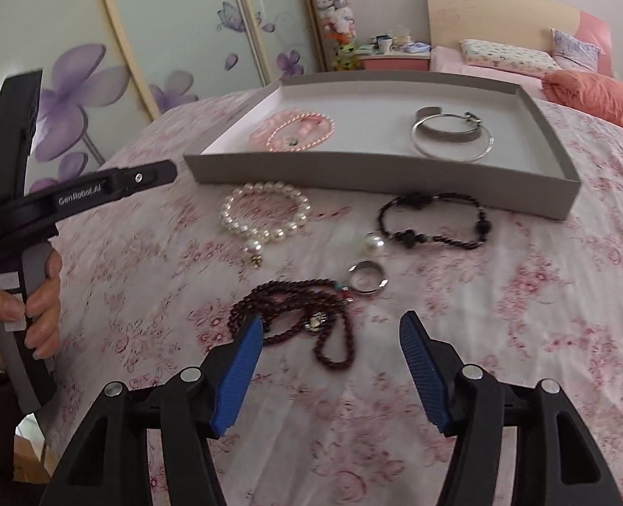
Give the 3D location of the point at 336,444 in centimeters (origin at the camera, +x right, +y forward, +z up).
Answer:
(0.9, 10.1, -8.3)

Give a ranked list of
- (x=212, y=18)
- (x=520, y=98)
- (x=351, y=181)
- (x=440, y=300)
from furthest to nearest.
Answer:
(x=212, y=18) → (x=520, y=98) → (x=351, y=181) → (x=440, y=300)

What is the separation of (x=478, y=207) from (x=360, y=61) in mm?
2023

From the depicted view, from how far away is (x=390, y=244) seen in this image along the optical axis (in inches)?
6.38

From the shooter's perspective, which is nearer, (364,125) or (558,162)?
(558,162)

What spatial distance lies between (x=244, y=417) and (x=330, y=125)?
0.25 meters

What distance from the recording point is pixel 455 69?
1.14 m

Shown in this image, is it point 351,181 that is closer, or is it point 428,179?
point 428,179

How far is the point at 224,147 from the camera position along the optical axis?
0.28m

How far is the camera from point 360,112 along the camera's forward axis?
0.28 m

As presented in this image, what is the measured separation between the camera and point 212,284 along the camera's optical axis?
0.17m

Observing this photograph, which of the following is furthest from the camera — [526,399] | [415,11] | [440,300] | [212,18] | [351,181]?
[415,11]

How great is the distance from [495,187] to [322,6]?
2107mm

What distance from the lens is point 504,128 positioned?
21.5cm

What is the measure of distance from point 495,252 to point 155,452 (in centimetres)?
22.5

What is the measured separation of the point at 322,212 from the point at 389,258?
60 millimetres

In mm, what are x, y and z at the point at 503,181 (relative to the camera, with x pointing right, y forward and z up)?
(116, 138, 43)

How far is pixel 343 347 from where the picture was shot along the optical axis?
129 millimetres

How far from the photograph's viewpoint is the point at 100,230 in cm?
26.9

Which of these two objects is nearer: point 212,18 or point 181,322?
point 181,322

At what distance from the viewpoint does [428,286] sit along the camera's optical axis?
138 mm

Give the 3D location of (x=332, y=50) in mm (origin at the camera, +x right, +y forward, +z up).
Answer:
(129, 1728, 1519)

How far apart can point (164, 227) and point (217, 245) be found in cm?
7.3
